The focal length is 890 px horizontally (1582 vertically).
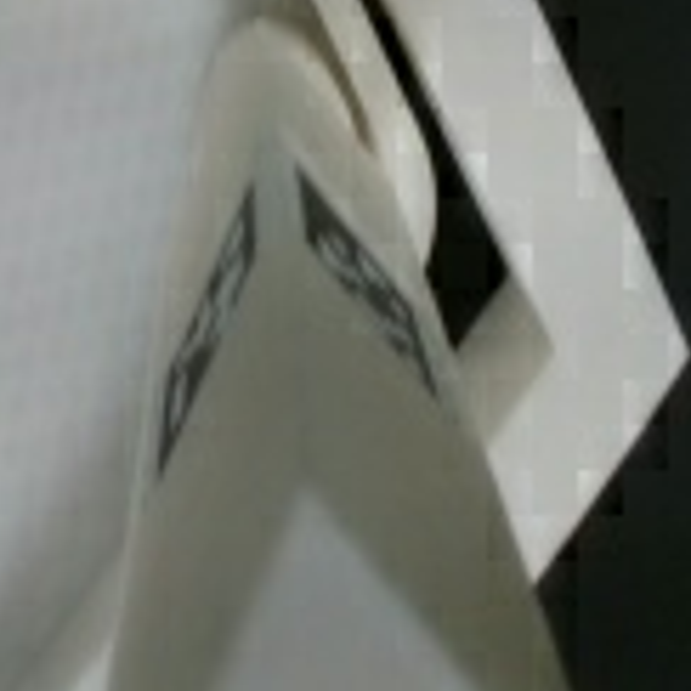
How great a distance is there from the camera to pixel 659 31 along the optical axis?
20.4cm

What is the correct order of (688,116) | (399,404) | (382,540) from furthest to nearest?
1. (688,116)
2. (399,404)
3. (382,540)

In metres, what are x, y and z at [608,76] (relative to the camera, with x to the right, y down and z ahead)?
(0.059, -0.034, 0.204)

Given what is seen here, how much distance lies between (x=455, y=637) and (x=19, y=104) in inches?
5.84

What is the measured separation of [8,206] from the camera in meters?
0.189

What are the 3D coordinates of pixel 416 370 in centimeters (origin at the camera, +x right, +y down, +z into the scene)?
(0.8, 0.2, 10.3)

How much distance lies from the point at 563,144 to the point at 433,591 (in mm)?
118

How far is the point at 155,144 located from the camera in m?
0.191

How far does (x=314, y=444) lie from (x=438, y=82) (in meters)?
0.112

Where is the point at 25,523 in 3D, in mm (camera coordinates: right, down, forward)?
(-73, 23, 202)

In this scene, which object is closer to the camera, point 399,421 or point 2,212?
point 399,421

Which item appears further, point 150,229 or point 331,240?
point 150,229

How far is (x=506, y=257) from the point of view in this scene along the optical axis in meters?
0.191

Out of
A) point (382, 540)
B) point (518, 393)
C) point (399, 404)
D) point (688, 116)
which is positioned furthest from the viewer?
point (688, 116)

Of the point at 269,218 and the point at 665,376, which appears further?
the point at 665,376

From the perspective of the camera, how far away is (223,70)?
17.6cm

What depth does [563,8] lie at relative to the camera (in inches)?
7.87

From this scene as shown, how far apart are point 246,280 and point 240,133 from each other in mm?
40

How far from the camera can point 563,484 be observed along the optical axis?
0.188 m

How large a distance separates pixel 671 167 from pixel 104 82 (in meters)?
0.128

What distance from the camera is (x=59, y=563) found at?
0.672 ft

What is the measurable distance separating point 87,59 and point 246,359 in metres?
0.116

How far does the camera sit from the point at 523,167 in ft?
0.573
